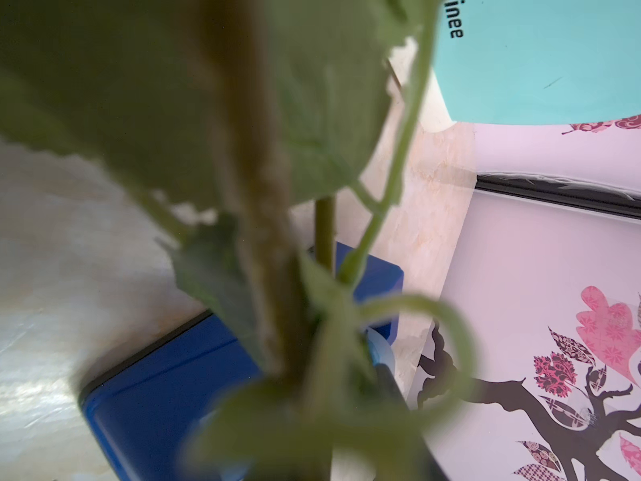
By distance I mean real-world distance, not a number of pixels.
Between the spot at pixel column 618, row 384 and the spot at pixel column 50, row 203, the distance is 33.9 inches.
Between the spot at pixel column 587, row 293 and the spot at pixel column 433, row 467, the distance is 30.8 inches.
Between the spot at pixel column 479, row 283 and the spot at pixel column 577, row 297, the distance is 8.0 inches.
